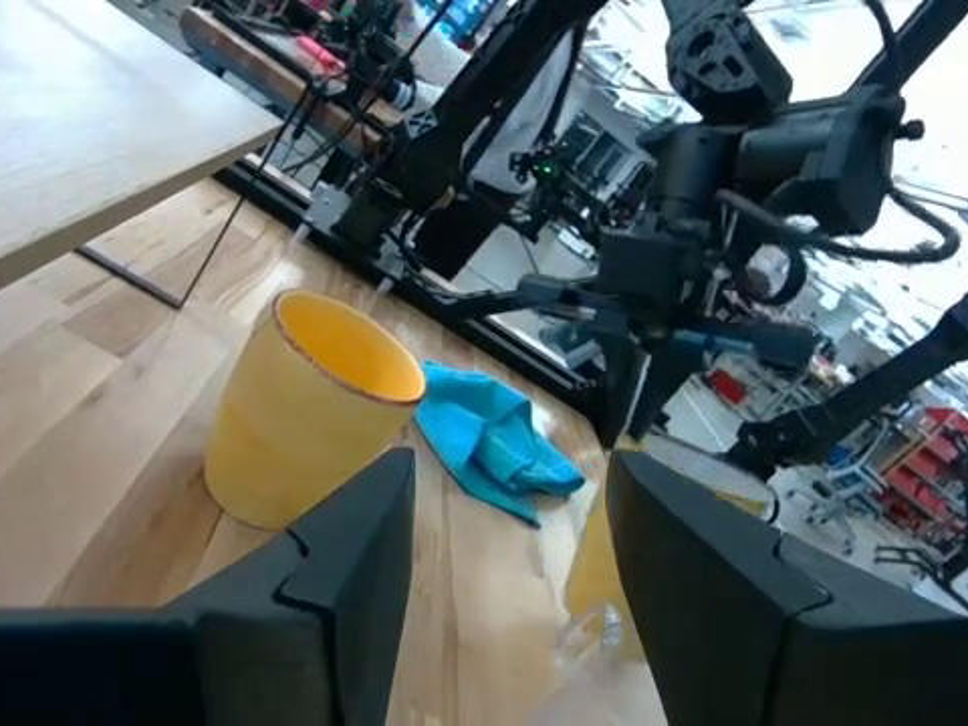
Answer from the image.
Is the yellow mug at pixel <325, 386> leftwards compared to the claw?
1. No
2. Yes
2

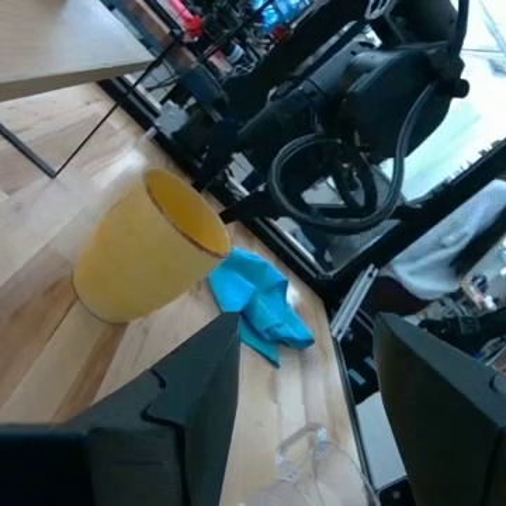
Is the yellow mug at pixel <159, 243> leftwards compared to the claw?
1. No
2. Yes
2

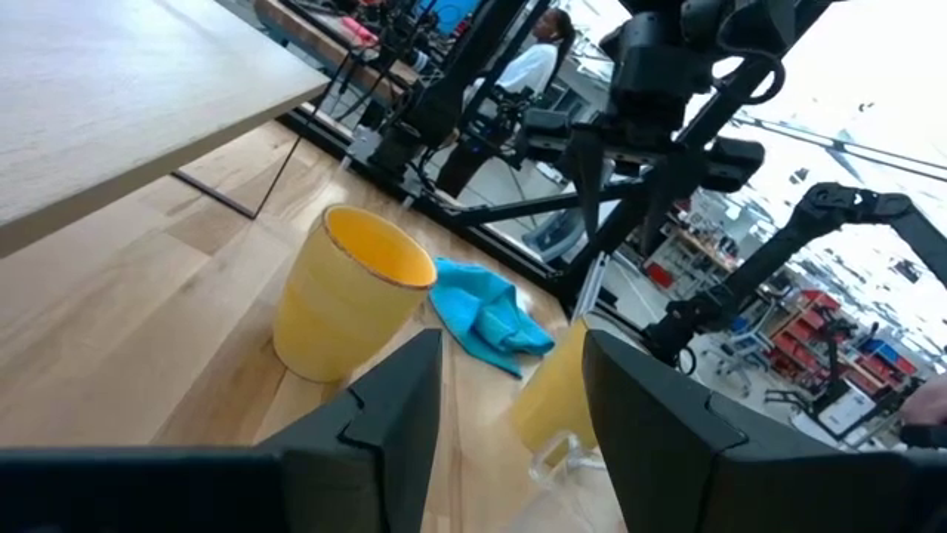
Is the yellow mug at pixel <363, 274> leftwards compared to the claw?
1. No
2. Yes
2

